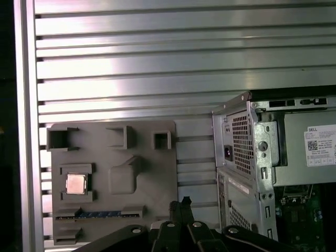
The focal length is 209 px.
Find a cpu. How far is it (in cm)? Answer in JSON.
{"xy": [76, 183], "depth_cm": 34.9}
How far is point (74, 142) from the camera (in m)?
0.367
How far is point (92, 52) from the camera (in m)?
0.378
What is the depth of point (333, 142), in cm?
22.0
